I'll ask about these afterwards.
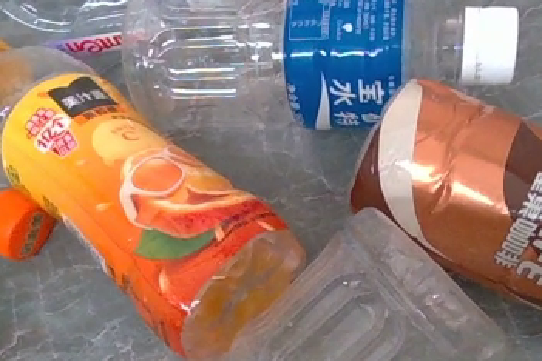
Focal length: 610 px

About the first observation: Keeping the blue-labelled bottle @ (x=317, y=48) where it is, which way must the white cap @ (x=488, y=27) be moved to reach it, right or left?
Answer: left
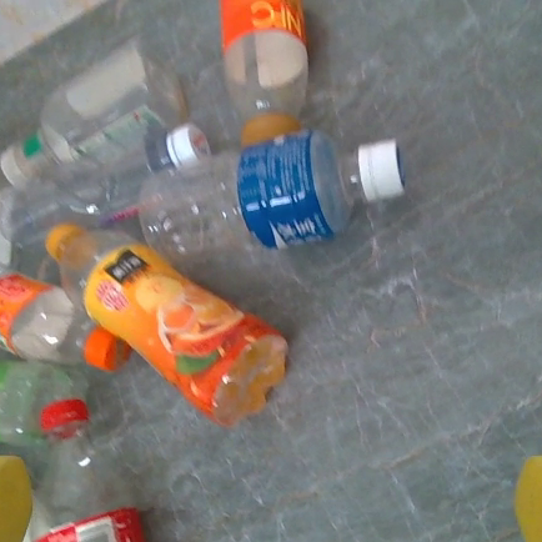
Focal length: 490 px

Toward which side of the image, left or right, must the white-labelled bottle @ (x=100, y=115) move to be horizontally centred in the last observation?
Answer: right
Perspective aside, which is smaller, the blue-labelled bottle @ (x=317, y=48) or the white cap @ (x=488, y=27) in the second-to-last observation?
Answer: the white cap
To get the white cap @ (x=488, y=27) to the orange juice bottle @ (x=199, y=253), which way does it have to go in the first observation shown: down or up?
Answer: down
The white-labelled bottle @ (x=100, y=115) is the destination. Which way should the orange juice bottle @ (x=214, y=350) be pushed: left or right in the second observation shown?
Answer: left
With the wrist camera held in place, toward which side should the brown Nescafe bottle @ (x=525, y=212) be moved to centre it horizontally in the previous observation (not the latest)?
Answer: left
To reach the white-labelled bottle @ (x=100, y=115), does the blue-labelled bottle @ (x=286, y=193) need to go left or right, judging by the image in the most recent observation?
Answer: left
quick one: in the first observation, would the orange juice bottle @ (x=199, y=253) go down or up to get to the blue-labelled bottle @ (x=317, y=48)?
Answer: up
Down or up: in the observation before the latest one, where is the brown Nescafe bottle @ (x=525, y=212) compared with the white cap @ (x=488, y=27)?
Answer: down
